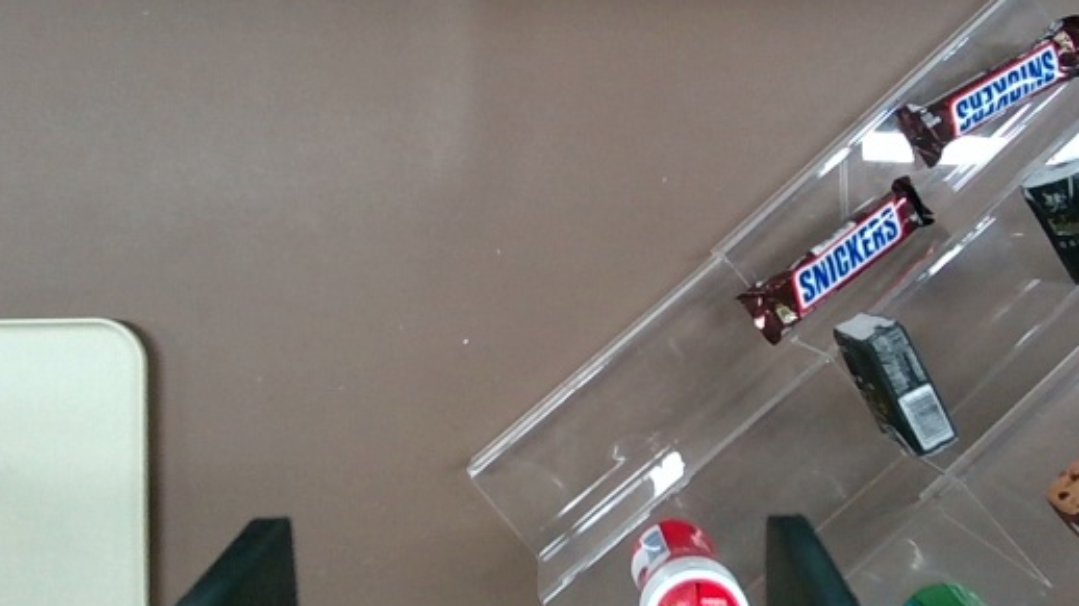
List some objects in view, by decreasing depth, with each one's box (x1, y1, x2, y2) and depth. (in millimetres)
- chocolate candy bar: [737, 177, 935, 344]; 521 mm
- small black box: [833, 314, 956, 456]; 437 mm

